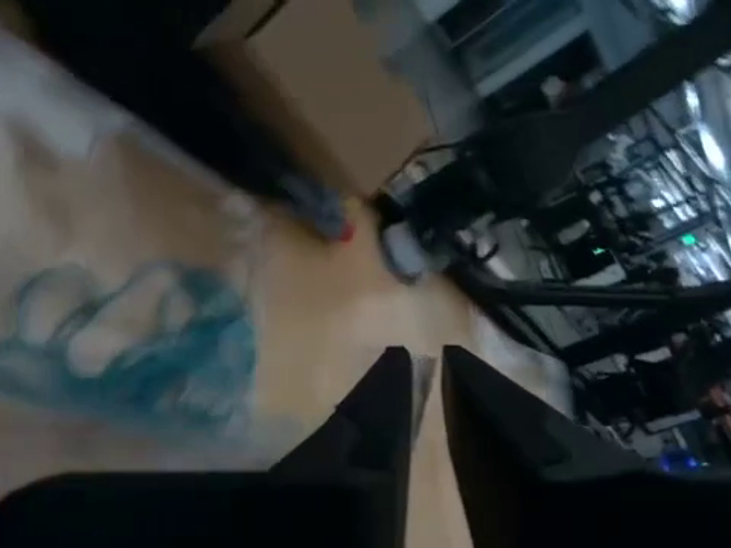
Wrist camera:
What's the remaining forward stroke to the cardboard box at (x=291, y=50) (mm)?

150 millimetres in the pointing direction.

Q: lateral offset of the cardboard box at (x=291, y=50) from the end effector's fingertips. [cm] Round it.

Close to 5 centimetres to the left.

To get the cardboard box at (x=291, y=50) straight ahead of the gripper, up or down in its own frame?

Shift up.

